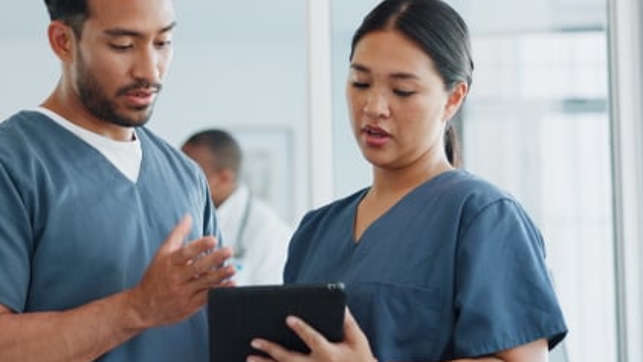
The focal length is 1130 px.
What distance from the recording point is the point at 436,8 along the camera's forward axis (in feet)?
4.95

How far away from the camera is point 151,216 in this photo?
162cm

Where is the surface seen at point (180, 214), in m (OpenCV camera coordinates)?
(-0.21, 0.05, 1.67)

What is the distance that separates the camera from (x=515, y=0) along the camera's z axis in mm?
2909

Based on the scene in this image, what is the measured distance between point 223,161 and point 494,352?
111 inches

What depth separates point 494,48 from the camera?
9.54 ft

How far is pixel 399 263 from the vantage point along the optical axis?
1.46 m

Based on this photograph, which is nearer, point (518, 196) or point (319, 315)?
point (319, 315)

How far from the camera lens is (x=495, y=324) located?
137 centimetres

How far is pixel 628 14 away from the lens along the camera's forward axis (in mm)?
2859

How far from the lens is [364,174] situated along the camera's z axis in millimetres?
2807

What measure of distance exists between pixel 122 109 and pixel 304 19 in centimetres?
127

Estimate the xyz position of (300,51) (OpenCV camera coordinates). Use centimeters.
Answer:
(-14, -85, 743)

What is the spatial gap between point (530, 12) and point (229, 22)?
4.18 metres

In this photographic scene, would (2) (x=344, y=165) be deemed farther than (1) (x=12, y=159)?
Yes

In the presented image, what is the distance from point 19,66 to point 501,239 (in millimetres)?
1685

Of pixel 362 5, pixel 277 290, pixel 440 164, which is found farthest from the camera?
pixel 362 5

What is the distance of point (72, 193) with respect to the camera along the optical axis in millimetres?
1543

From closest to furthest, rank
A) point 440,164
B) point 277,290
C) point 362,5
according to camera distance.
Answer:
point 277,290, point 440,164, point 362,5

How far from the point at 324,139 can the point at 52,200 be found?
132 cm

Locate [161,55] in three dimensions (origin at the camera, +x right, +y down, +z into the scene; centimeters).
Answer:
(-22, -18, 159)

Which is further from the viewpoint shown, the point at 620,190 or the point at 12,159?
the point at 620,190

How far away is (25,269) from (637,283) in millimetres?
1813
